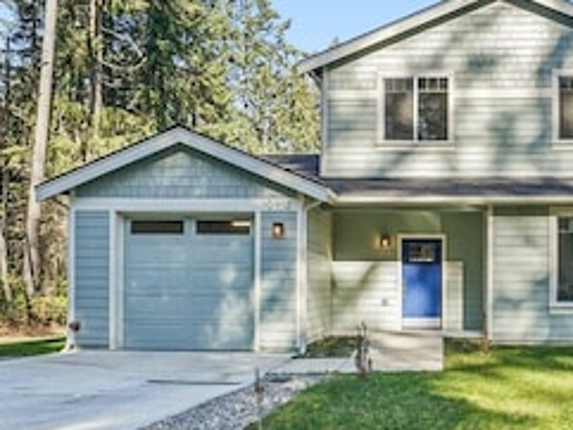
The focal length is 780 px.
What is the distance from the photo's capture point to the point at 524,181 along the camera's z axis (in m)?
13.1

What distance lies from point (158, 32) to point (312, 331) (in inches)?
515

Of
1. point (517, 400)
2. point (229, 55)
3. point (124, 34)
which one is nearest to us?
point (517, 400)

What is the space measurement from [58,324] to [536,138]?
11.1 m

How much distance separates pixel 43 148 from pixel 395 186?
346 inches

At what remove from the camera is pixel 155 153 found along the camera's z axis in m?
12.6

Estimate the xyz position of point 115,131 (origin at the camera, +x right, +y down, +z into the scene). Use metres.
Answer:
(-4.37, -2.29, 21.77)

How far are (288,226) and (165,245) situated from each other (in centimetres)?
200

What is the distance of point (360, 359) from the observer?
390 inches

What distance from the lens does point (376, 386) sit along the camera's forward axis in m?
8.98

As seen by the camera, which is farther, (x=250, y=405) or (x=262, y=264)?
(x=262, y=264)

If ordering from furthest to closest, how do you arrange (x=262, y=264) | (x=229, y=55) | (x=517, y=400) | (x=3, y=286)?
(x=229, y=55), (x=3, y=286), (x=262, y=264), (x=517, y=400)

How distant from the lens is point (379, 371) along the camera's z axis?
33.4 feet

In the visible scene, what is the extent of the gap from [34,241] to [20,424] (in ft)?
38.0

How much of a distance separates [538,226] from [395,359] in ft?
11.8

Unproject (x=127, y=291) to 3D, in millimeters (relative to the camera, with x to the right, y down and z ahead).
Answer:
(-2361, 1110, 13175)

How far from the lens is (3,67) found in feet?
86.1

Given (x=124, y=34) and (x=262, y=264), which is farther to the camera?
(x=124, y=34)

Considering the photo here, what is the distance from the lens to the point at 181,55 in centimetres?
2409

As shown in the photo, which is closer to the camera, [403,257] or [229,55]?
[403,257]

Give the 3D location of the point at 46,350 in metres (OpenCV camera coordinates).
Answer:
(-3.79, 2.13, 14.34)

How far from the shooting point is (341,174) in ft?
46.2

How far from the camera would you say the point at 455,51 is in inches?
532
